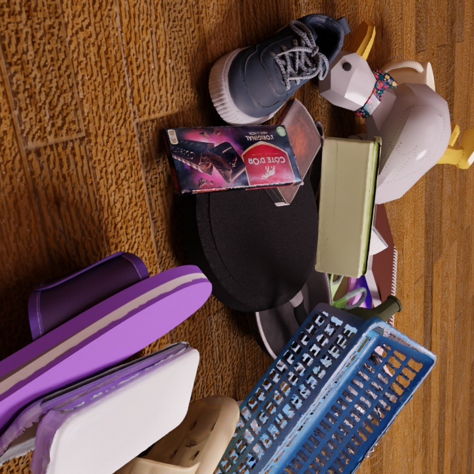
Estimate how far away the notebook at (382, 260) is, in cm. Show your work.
Edge pixels: (382, 204), (377, 303)
Physical span ≈ 17.6 cm
Span in the image = √((382 − 377)² + (303 − 204)²) = 99 px
Focal length ≈ 600 px
Depth = focal length × physical span / span in the image = 600 × 17.6 / 99 = 106.7 cm
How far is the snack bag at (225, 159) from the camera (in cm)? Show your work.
Edge pixels: (169, 161), (293, 152)
Physical span ≈ 13.5 cm
Span in the image = √((293 − 169)² + (161 − 152)²) = 124 px
Depth = focal length × physical span / span in the image = 600 × 13.5 / 124 = 65.3 cm
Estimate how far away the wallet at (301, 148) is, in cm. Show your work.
Edge pixels: (298, 100), (279, 206)
Physical span ≈ 13.2 cm
Span in the image = √((298 − 279)² + (206 − 100)²) = 108 px
Depth = focal length × physical span / span in the image = 600 × 13.2 / 108 = 73.3 cm
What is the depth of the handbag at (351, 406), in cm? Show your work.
Edge pixels: (398, 352), (311, 468)
Physical span ≈ 23.1 cm
Span in the image = √((398 − 311)² + (468 − 352)²) = 145 px
Depth = focal length × physical span / span in the image = 600 × 23.1 / 145 = 95.6 cm
